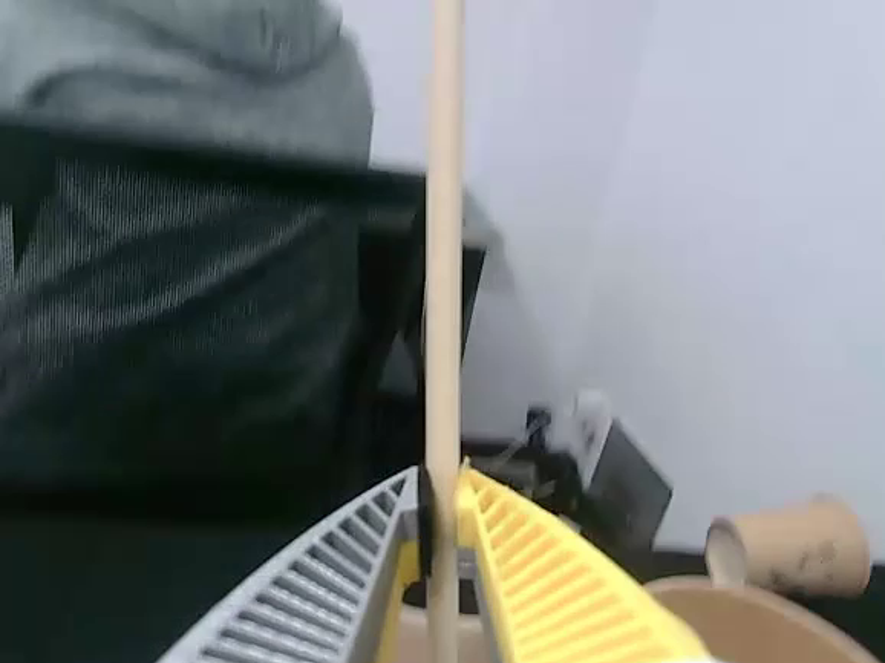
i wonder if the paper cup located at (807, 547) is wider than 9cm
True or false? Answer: false
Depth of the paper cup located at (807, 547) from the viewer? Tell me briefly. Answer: Close to 48.0cm.
